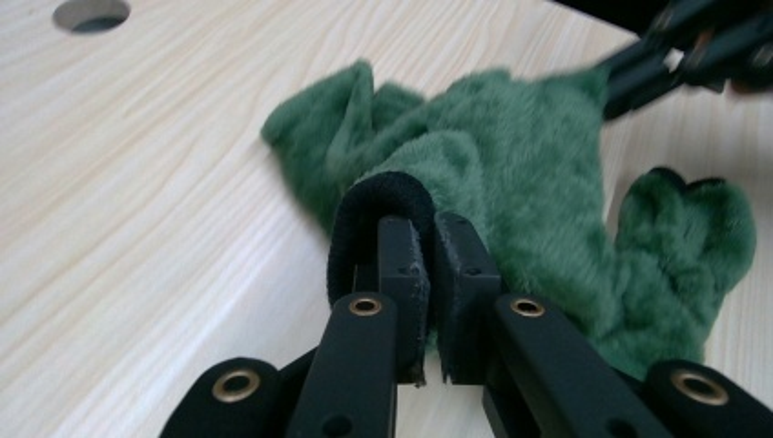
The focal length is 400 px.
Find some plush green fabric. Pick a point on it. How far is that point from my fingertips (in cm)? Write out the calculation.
Where the fingertips would meet: at (420, 245), depth ≈ 11.4 cm
Plush green fabric: at (494, 141), depth ≈ 13.9 cm
Ahead = object depth - fingertip depth = 13.9 - 11.4 = 2.5 cm
Right of the fingertips ≈ 2.9 cm
Down from the fingertips ≈ -3.5 cm
Distance = √(ahead² + right² + down²) = √(2.5² + 2.9² + (-3.5)²) = 5.2 cm
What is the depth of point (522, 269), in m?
0.114
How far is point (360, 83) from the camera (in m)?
0.214
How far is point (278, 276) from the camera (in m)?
0.200
